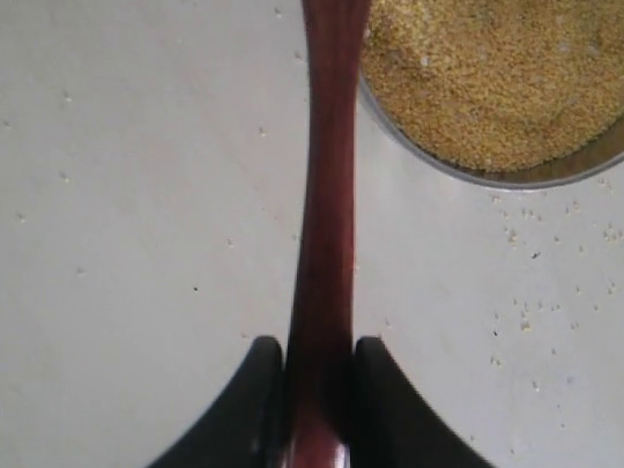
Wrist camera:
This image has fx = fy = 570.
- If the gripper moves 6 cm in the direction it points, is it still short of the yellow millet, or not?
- Yes
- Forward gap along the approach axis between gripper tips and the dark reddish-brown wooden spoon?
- Around 0.9 cm
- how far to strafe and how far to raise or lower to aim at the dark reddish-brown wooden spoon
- 0.4 cm right and 7.4 cm up
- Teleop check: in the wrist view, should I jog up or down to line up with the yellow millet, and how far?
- 5.2 cm up
